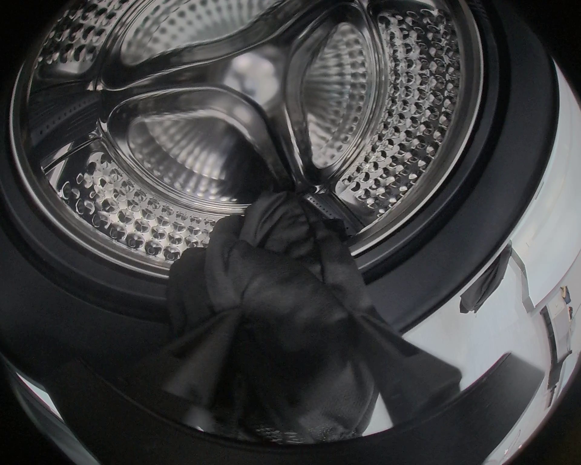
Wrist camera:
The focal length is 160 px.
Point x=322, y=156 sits 300 mm from the camera.
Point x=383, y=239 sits 129 mm from the camera.
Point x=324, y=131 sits 264 mm from the camera.
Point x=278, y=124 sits 223 mm from the camera.
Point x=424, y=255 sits 103 mm from the camera.
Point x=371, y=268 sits 121 mm from the camera.
